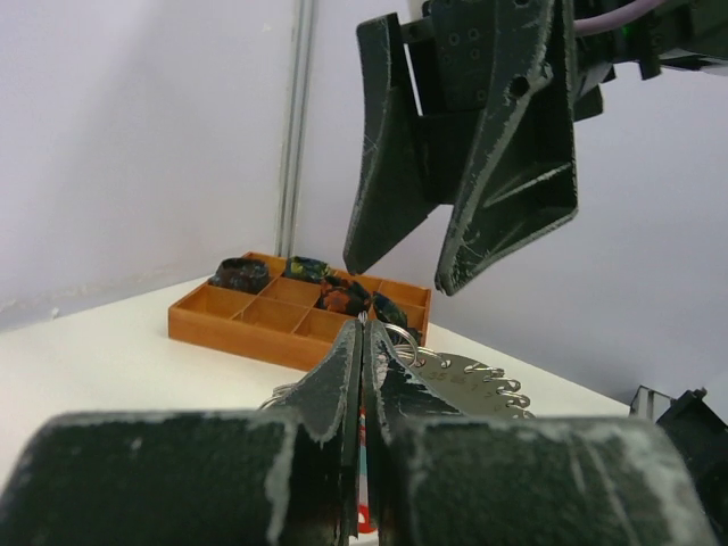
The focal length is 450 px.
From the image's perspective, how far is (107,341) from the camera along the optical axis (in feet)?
1.907

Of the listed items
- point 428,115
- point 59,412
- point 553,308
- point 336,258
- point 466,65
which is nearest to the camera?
point 466,65

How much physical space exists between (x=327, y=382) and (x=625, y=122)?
682 millimetres

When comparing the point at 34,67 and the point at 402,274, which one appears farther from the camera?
the point at 402,274

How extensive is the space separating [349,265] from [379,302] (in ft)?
1.329

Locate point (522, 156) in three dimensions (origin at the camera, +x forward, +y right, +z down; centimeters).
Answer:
(18.7, 6.4, -4.9)

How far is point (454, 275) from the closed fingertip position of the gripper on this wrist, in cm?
4.3

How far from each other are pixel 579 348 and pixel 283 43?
0.756m

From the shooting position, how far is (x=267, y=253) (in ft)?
3.214

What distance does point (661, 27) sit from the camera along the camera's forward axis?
217mm

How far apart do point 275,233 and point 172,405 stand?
544 mm

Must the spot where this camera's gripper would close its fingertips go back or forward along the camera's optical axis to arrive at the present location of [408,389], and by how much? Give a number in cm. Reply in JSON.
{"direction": "back", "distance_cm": 6.0}

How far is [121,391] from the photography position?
49.8 cm

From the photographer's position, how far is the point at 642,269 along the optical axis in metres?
0.646

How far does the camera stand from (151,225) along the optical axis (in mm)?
718

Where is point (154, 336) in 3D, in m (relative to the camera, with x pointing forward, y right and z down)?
(0.613, -0.301, 0.089)

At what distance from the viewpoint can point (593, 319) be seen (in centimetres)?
69.7

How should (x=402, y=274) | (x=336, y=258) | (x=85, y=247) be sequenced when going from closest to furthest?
(x=85, y=247) → (x=402, y=274) → (x=336, y=258)

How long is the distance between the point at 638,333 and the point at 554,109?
61.2cm

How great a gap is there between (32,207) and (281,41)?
508 mm

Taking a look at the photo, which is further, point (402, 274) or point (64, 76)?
point (402, 274)

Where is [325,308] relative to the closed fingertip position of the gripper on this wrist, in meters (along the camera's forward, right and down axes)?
(0.514, -0.065, 0.035)

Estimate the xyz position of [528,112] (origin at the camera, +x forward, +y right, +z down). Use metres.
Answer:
(0.184, 0.065, -0.067)

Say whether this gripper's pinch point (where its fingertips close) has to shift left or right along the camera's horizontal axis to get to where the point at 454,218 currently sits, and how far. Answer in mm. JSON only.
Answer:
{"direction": "right", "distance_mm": 34}

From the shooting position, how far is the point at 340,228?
922 mm

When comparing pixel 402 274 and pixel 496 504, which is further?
pixel 402 274

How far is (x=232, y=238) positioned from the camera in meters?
0.876
